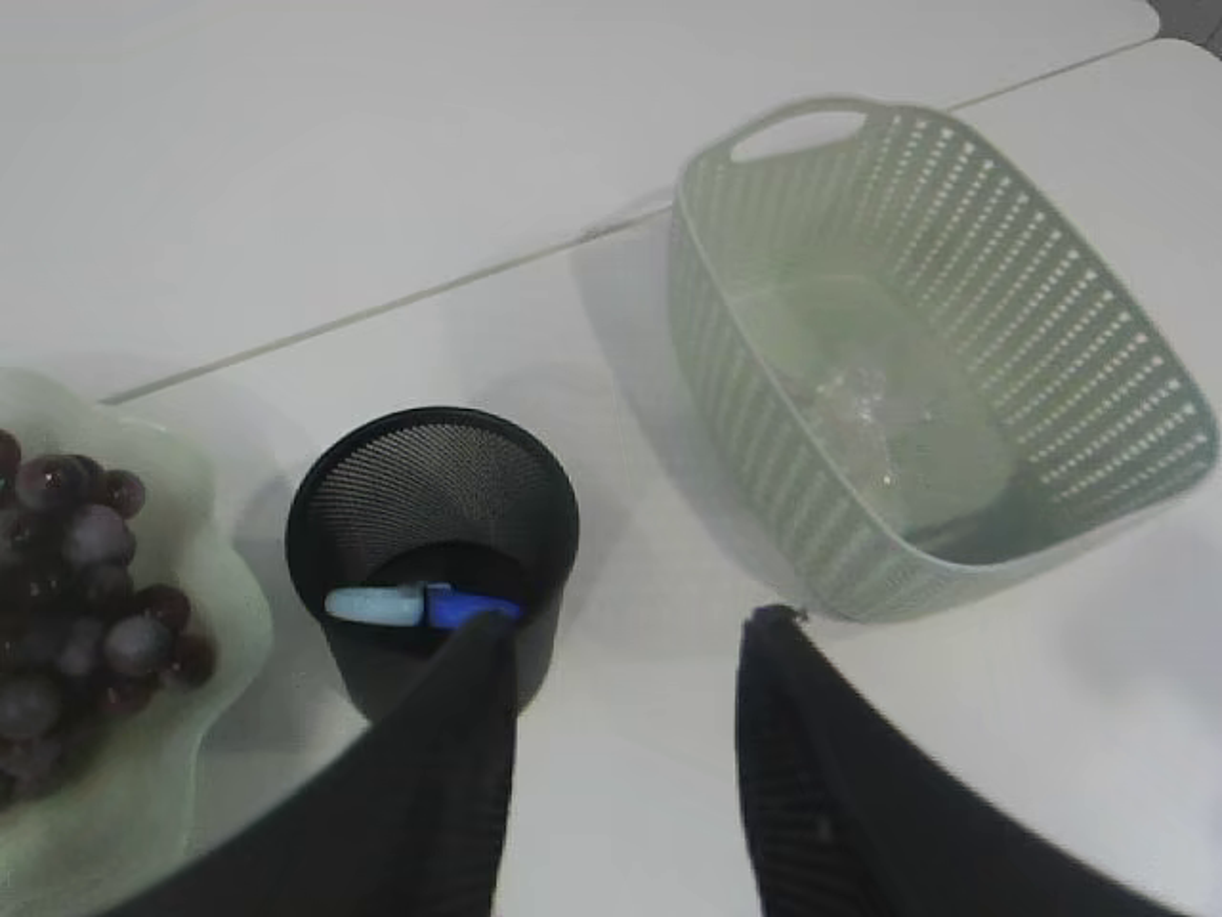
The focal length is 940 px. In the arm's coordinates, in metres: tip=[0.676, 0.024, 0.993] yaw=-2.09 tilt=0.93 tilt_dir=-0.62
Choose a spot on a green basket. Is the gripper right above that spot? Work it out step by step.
Green basket: at (944, 402)
Going straight down, the gripper lands at: (531, 886)
Error right in the image: about 0.182 m
Error up in the image: about 0.208 m
Image right, in the arm's axes = (cos(yaw), sin(yaw)) = (cos(-2.09), sin(-2.09)) = (-0.496, -0.868)
Image up, in the arm's axes = (-sin(yaw), cos(yaw)) = (0.868, -0.496)
Move = error right * image right + error up * image up = 0.182 * (-0.496, -0.868) + 0.208 * (0.868, -0.496) = (0.090, -0.261) m
Goal = tip + move = (0.676, 0.024) + (0.090, -0.261) = (0.766, -0.237) m
Length of the move = sqrt(0.090^2 + (-0.261)^2) = 0.276 m
Lined up (within 0.02 m)? 0.276 >= 0.02, so no
